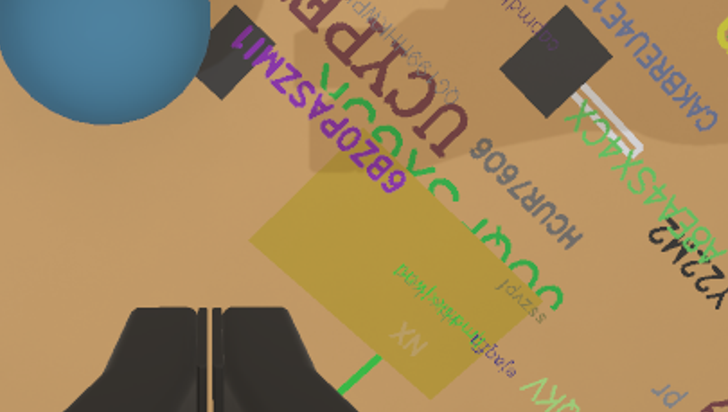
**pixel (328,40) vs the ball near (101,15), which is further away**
pixel (328,40)

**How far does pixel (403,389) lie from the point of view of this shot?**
21.2 cm

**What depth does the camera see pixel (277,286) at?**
19.7 cm

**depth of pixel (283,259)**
19.5 cm

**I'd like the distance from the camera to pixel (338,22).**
17.8 cm

